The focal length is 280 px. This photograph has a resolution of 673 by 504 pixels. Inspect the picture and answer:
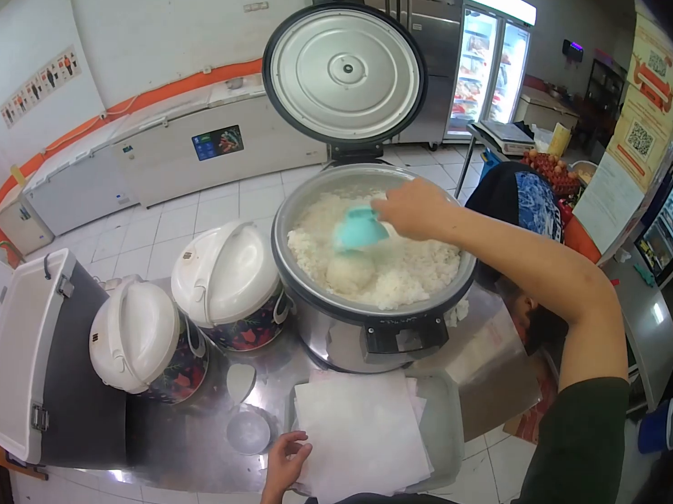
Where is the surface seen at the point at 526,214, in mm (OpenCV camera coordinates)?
(588, -124, 706)

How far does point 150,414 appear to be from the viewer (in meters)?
0.509

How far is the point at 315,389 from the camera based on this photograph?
565 millimetres

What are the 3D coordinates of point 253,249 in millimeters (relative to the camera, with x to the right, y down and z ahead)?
(-172, -6, 559)

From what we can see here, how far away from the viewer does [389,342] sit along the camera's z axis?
35.6 cm

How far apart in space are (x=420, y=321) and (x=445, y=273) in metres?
0.093

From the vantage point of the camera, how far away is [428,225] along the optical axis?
344 mm

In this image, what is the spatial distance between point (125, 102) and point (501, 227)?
11.309 feet

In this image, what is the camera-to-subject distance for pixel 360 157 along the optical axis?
61.1 centimetres

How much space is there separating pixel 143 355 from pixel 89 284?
0.233 meters

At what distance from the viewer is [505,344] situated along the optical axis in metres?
1.382

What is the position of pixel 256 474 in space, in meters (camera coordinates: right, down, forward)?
(-0.164, 0.491, 0.449)

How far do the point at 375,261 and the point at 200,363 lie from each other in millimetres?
450

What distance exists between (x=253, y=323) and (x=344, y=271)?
0.753 feet

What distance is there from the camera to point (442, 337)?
359mm

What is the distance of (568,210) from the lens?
85.1 centimetres

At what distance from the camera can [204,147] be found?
2.043 m

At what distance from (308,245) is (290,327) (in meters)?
0.302
